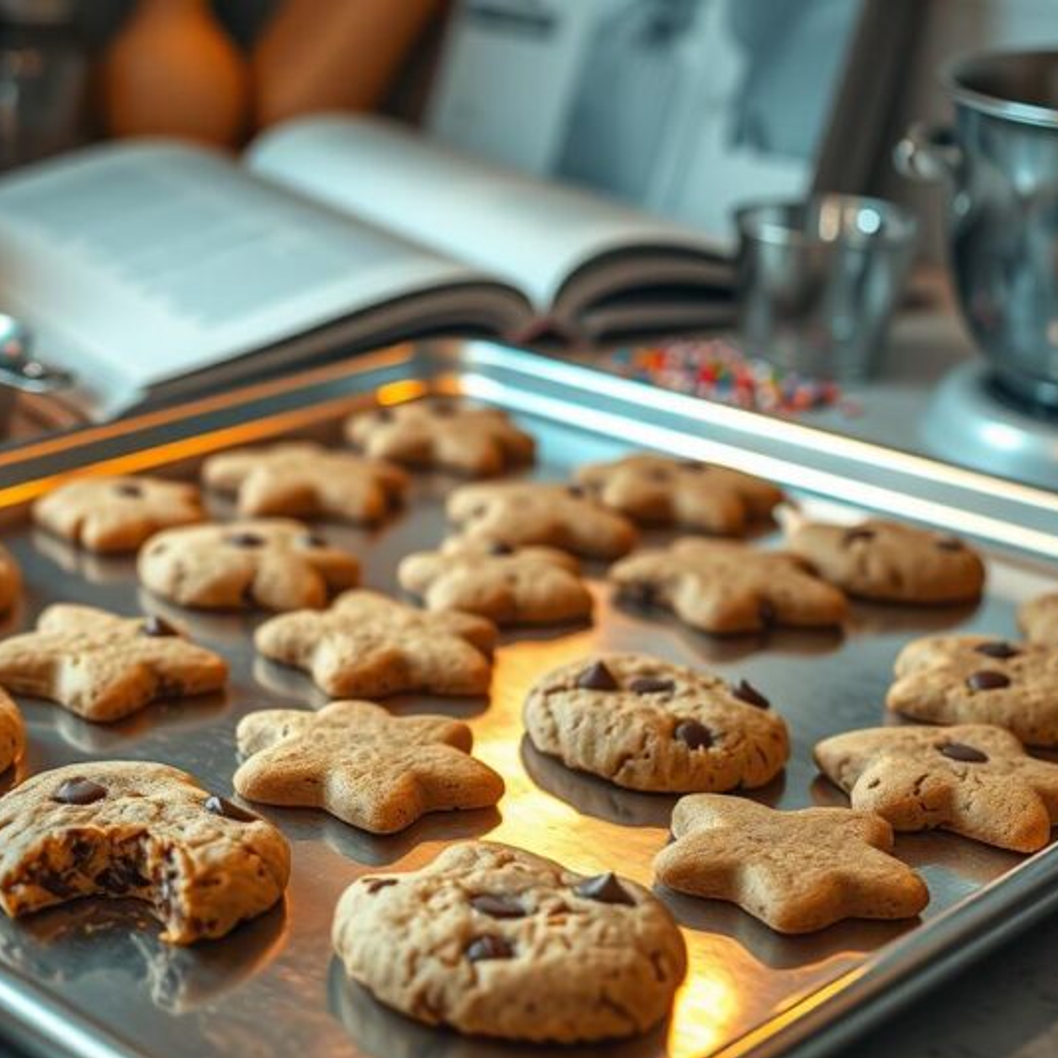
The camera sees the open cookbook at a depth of 120.1 cm.
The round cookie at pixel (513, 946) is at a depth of 75.4 cm.
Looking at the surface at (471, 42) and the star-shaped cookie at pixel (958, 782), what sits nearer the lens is the star-shaped cookie at pixel (958, 782).
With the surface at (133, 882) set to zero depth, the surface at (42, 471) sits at 26.0 cm.
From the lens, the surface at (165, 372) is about 112.8 cm away.
